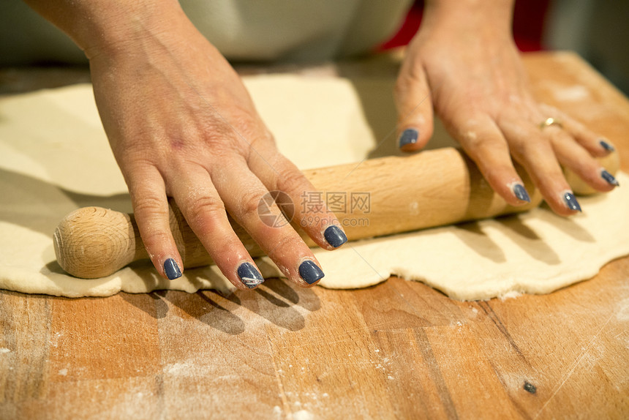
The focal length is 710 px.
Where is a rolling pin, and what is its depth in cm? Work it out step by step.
Location: (365, 218)
Edge pixels: (58, 249), (615, 170)
Apparent size = √((615 − 58)² + (249 − 170)²) = 563 px
Physical size ≈ 36.0 cm
Distance from the camera = focal length × physical size ÷ apparent size = 710 × 36.0 ÷ 563 = 45.4 cm
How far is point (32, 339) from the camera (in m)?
0.391
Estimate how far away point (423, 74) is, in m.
0.542
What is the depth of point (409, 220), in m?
0.465
